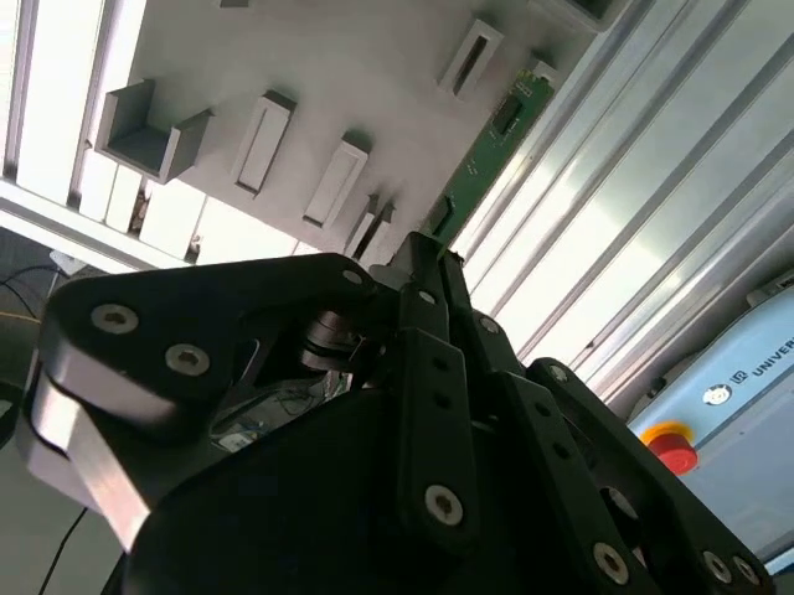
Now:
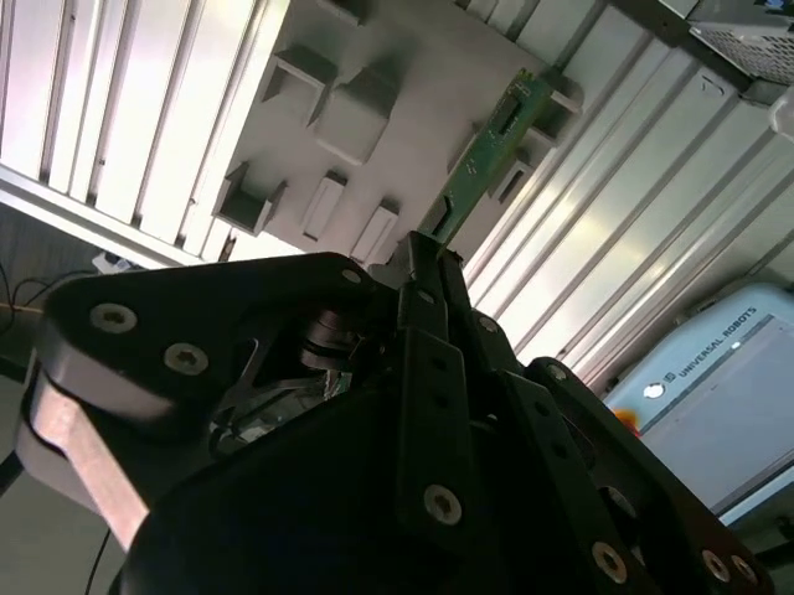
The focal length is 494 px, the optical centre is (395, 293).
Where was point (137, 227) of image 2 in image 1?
[13, 181]
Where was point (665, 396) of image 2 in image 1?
[731, 401]
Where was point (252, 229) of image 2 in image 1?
[157, 173]
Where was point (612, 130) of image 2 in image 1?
[673, 23]
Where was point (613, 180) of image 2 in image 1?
[670, 101]
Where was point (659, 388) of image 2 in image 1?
[723, 392]
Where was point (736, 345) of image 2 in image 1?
out of view
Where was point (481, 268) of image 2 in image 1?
[485, 232]
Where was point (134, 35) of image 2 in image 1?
out of view
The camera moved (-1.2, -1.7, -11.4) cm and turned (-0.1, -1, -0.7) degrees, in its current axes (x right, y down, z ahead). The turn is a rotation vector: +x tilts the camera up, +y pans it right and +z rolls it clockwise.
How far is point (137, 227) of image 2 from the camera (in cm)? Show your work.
Same point in image 1: (13, 181)
Lens distortion: small
With the camera's turn undone = (13, 181) rotated by (0.1, 1, 0.7) degrees = (28, 177)
Parallax in x = 28 - 137 = -109 px
Pixels from centre = 28 - 395 = -367 px
Depth = (focal length × move right - pixels from centre × move ahead) / parallax = (494 × (-1.2) - (-367) × (-11.4)) / (-109) = (-592.8 - 4183.8) / (-109) = -4776.6 / (-109) = 43.8 cm
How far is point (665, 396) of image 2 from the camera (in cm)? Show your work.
Same point in image 1: (731, 401)
Lens distortion: small
With the camera's turn undone = (731, 401) rotated by (0.1, 1, 0.7) degrees = (742, 406)
Parallax in x = 742 - 665 = 77 px
Pixels from centre = 742 - 395 = 347 px
Depth = (focal length × move right - pixels from centre × move ahead) / parallax = (494 × (-1.2) - 347 × (-11.4)) / 77 = (-592.8 - (-3955.8)) / 77 = 3363 / 77 = 43.7 cm
